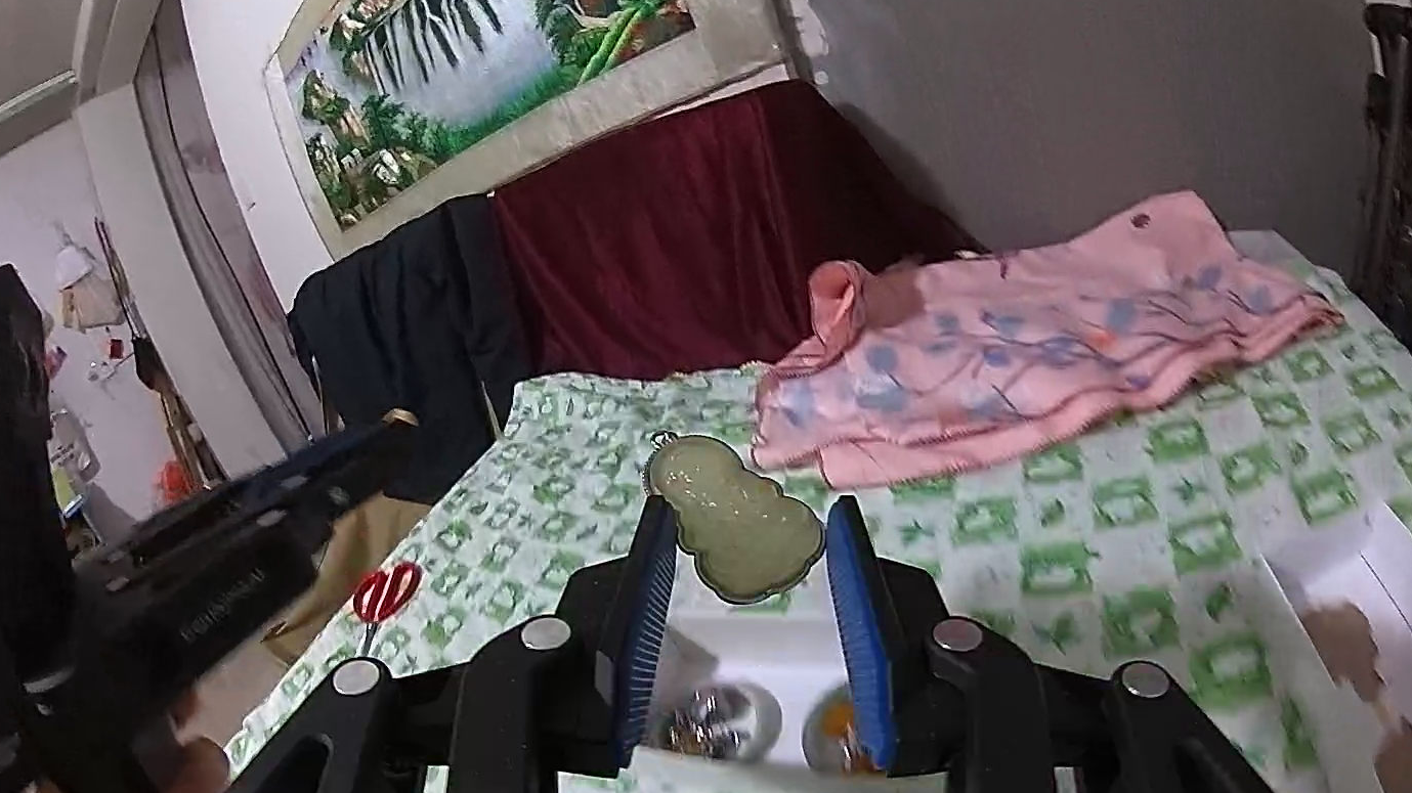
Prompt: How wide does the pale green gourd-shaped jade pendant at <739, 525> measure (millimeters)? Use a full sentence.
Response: A grasp on the pale green gourd-shaped jade pendant at <739, 525> requires a jaw opening of about 23 mm.

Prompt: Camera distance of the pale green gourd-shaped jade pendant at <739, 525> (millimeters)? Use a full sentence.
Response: The distance between the lens and the pale green gourd-shaped jade pendant at <739, 525> is 127 mm.

